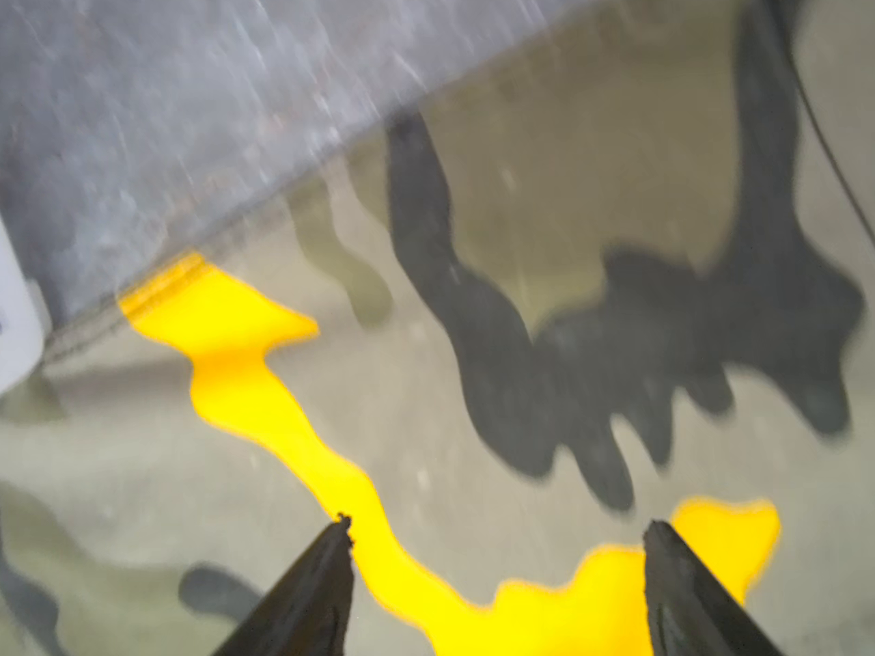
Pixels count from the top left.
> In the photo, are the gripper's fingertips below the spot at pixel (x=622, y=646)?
No.
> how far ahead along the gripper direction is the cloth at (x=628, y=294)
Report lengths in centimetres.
Projected onto the approach axis, the distance from the fingertips to the cloth at (x=628, y=294) comes to 4.8 cm.
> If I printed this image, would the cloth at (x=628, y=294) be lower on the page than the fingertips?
No.
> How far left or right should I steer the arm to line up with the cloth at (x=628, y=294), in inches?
The arm's lateral step to align the jaws with the cloth at (x=628, y=294) is 1.5 in to the right.
